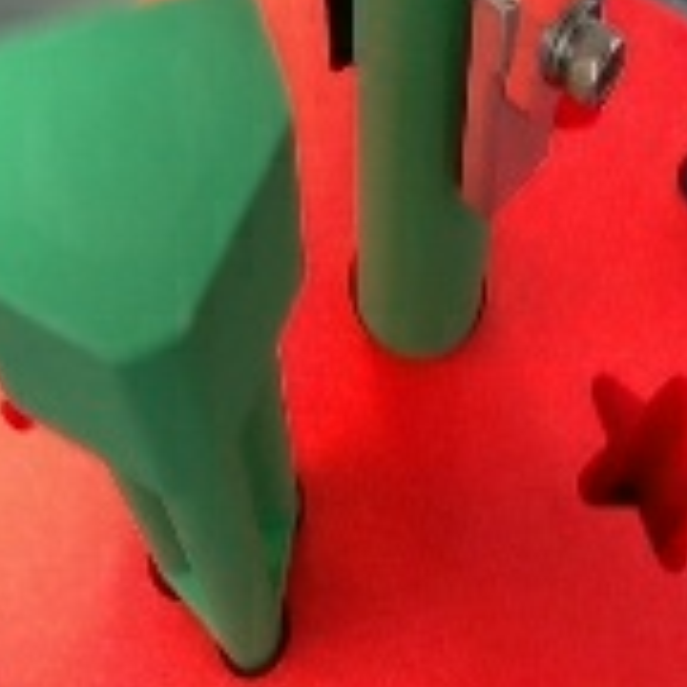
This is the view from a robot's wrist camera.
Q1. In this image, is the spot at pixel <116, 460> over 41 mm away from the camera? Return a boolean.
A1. true

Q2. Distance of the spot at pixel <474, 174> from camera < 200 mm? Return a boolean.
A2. true

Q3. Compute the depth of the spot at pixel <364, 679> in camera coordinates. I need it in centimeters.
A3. 15.6 cm

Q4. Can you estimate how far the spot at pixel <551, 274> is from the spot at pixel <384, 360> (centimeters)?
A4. 4.8 cm

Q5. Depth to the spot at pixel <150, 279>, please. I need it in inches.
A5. 2.9 in

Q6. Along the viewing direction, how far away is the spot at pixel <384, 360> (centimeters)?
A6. 18.4 cm

